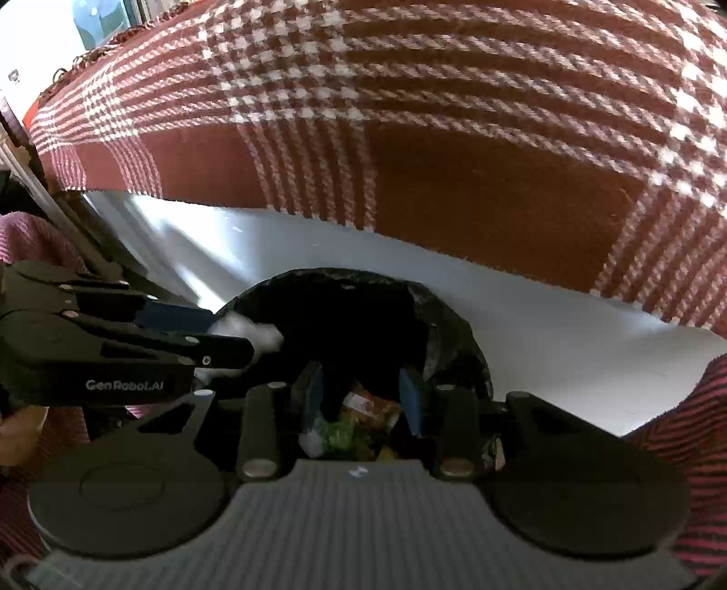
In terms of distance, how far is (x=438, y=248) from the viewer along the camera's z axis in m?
0.166

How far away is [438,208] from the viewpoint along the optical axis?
5.72 inches

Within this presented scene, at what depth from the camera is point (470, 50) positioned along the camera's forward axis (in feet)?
0.271

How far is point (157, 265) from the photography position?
73.3 centimetres

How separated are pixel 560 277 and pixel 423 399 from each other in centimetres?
9.2

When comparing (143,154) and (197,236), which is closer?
(143,154)

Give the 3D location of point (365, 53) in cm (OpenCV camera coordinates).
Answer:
(0.2, -8.5, 10.0)

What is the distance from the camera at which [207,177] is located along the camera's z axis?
21.7 cm

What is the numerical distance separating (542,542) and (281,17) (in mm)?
170

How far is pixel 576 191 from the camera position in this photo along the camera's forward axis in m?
0.100

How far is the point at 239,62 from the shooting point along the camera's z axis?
0.415ft

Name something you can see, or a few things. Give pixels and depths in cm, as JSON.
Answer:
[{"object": "red-brown plaid cloth", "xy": [477, 194], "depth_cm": 12.8}, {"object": "black bag", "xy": [317, 278], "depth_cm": 30.7}, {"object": "tissue wad", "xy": [256, 333], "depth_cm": 21.4}]

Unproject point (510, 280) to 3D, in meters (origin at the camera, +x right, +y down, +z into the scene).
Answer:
(0.105, -0.007, 0.221)

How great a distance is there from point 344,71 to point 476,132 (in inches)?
2.16

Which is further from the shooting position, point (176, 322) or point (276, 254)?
point (276, 254)

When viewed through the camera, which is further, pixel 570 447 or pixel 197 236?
pixel 197 236

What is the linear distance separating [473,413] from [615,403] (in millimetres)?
283

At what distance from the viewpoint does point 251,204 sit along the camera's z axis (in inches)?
8.78
